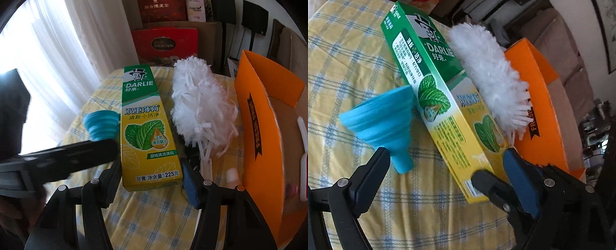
depth from camera for the blue collapsible funnel at pixel (380, 119)
In millimeters, please. No need to be exact.
95 millimeters

Give me the range from the camera to the yellow checked tablecloth at pixel (318, 100). In millimeters, please. No need to be exact.
99 millimeters

Guess how far pixel (372, 176) is from the lens. In millimeters, please. No need to be exact.
78 millimeters

Which is farther away in this picture, pixel (412, 198) or pixel (516, 144)?
pixel (516, 144)

what depth is pixel (569, 84) at
In millimeters, please. No need to be exact.
1216 millimeters

what depth is pixel (441, 197) at
In millimeters, please. No need to be exact.
153 millimeters

